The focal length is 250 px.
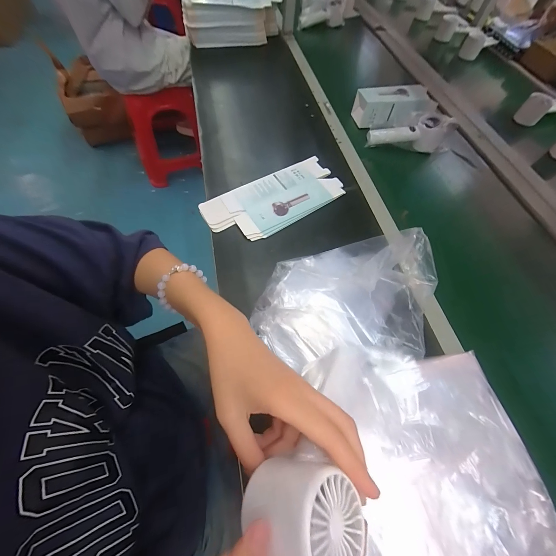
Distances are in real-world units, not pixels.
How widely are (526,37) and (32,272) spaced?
1.586m

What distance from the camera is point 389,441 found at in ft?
0.938

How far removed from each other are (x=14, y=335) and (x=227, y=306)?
0.168 metres

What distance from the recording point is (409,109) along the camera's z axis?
564mm

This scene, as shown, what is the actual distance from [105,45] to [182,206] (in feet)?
2.131

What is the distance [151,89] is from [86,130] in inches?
23.98

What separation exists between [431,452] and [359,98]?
681 mm

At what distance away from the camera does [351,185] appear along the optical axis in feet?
1.688

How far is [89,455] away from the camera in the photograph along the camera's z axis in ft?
0.805

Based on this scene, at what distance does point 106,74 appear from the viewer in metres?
0.932

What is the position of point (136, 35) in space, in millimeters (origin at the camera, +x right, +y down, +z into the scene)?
(-495, -849, 889)

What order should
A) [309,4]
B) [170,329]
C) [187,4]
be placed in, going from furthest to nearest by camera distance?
[309,4], [187,4], [170,329]

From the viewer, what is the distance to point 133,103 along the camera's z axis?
1.070 m

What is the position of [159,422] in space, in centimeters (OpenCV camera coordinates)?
(-17.0, 20.7, 36.4)

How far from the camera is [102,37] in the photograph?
0.827 meters

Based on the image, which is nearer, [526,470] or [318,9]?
[526,470]

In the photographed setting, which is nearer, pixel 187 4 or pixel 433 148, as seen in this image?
pixel 433 148

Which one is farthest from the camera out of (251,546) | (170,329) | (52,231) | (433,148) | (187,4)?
(187,4)

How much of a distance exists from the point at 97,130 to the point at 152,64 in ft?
2.090

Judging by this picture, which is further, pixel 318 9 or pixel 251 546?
pixel 318 9

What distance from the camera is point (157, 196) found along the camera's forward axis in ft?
4.516

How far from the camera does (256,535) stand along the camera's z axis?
142 millimetres

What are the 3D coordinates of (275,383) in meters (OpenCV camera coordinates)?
(-0.002, 0.076, 0.183)
